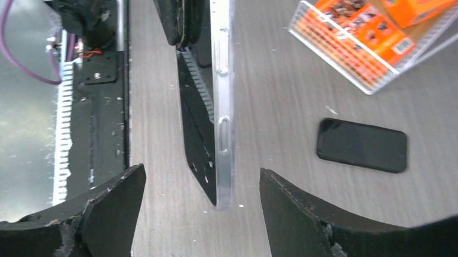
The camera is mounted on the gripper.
left or right from the gripper to the phone @ (356, 144):
right
TCP approach offset of the phone @ (356, 144) (mm):
202
